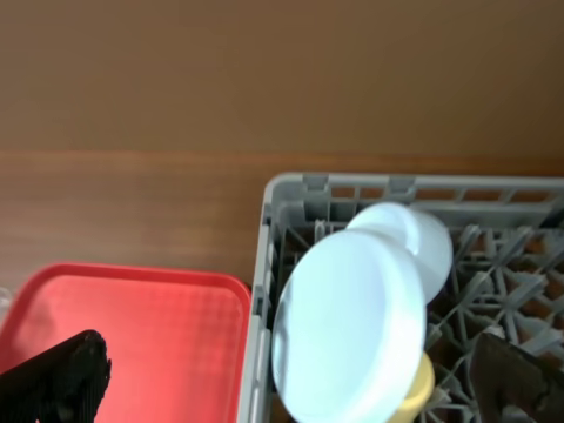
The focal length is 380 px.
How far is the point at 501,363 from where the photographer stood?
0.268 ft

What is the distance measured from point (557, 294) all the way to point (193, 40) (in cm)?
50.7

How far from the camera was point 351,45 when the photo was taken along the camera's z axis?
1.431 ft

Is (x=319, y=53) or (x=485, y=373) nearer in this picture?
(x=485, y=373)

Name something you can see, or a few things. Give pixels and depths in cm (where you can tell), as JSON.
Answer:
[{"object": "cup", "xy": [417, 389]}, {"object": "plate", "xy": [349, 317], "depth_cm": 30.1}]

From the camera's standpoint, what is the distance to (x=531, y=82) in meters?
0.458

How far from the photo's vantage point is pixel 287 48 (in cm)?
44.5

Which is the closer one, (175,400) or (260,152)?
(175,400)

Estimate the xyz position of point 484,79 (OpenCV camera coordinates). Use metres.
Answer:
(0.247, -0.161, 0.458)

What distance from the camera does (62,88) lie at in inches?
20.56

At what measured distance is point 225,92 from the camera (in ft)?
1.661

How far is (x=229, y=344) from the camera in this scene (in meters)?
0.431

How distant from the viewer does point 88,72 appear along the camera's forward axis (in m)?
0.496

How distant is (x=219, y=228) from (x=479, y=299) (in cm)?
33.2

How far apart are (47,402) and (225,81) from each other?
1.529 ft

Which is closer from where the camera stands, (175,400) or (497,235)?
(175,400)

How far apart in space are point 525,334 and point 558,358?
3.5 cm

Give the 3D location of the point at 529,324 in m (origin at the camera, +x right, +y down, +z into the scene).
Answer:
(0.261, 0.120, 0.395)
